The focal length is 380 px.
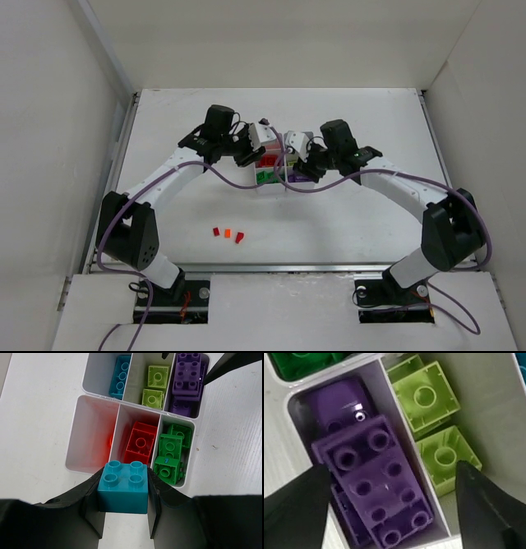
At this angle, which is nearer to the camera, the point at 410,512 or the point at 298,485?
the point at 298,485

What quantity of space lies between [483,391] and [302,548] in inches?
4.90

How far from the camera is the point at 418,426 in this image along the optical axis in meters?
0.23

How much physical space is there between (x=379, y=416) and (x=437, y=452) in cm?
7.3

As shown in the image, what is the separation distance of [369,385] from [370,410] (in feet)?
0.05

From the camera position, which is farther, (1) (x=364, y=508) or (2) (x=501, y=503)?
(1) (x=364, y=508)

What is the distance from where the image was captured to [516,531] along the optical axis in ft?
0.26

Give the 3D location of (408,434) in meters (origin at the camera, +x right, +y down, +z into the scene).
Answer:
(0.006, -0.008, 0.174)

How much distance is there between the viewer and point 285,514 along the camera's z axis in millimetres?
98

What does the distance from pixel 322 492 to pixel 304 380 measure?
6.2 cm

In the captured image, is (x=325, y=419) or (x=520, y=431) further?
(x=325, y=419)

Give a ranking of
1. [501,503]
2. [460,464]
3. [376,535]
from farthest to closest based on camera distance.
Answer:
1. [376,535]
2. [460,464]
3. [501,503]

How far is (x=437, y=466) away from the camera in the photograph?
22.9 cm

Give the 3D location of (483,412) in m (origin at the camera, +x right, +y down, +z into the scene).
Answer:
(0.048, -0.021, 0.206)

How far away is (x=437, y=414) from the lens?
224mm

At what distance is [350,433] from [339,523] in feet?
0.18

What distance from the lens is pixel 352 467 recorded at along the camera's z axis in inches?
6.65

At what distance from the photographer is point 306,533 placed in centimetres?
11.8

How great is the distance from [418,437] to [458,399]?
35 millimetres

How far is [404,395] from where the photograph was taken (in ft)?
0.73

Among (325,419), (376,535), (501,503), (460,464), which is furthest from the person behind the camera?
(325,419)

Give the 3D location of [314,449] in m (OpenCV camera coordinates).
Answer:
(-0.035, -0.001, 0.170)

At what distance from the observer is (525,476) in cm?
19.2
